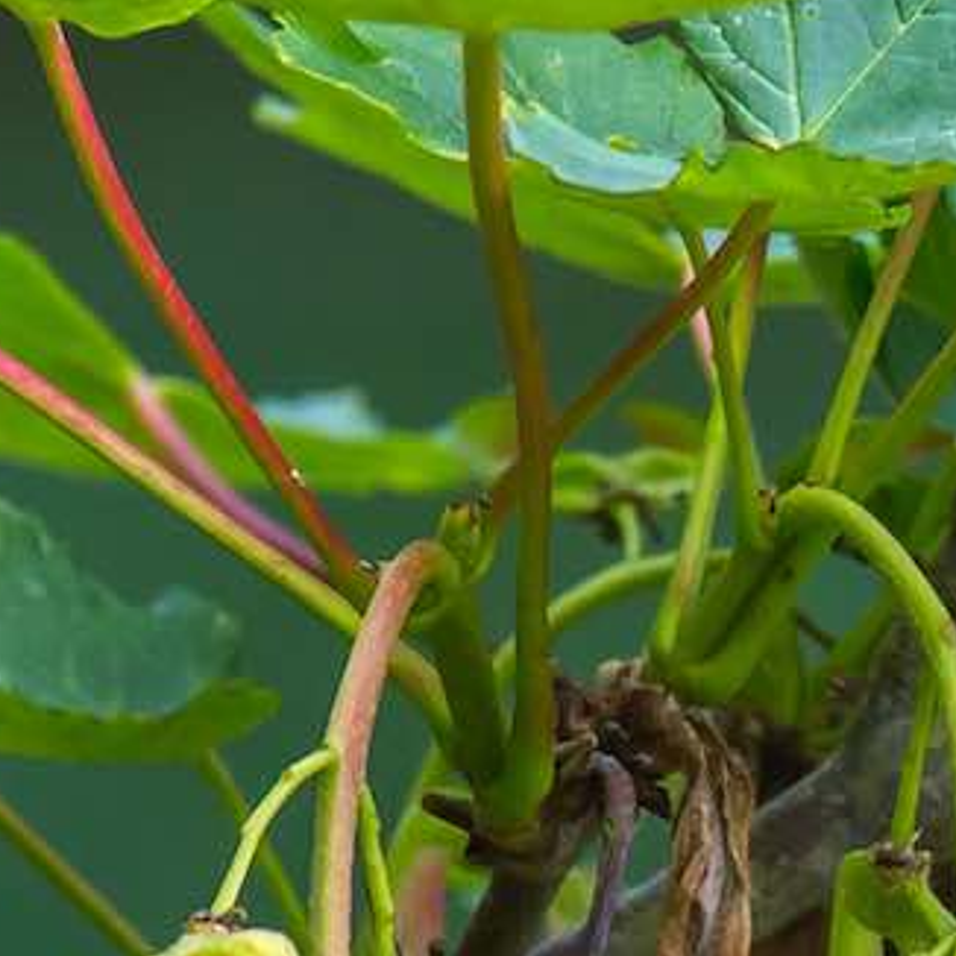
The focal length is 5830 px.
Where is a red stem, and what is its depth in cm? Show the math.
Position in the image: (177, 297)
Edges: (36, 33), (335, 573)
Apparent span = √((335 − 36)² + (573 − 33)²) = 617 px
True span ≈ 5.1 cm
Distance from the camera = focal length × true span / apparent span = 5830 × 5.1 / 617 = 48.2 cm
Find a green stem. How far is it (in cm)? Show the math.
Position in the image: (529, 453)
Edges: (488, 36), (529, 834)
Apparent span = √((529 − 488)² + (834 − 36)²) = 799 px
True span ≈ 6.0 cm
Distance from the camera = focal length × true span / apparent span = 5830 × 6.0 / 799 = 43.8 cm
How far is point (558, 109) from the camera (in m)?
0.447
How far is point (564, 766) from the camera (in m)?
0.466
